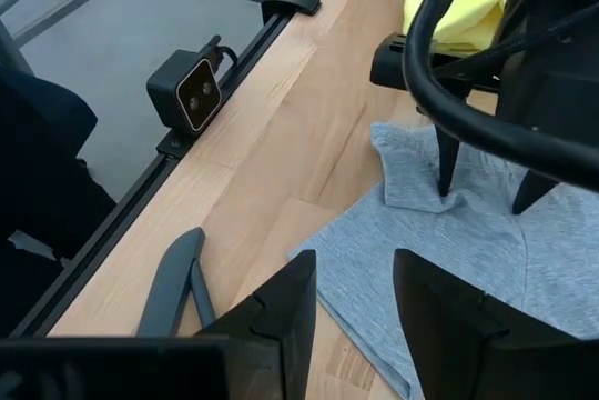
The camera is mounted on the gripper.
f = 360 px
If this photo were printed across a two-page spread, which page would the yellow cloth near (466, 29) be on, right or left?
Right.
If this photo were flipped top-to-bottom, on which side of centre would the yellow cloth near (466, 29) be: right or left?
Right.
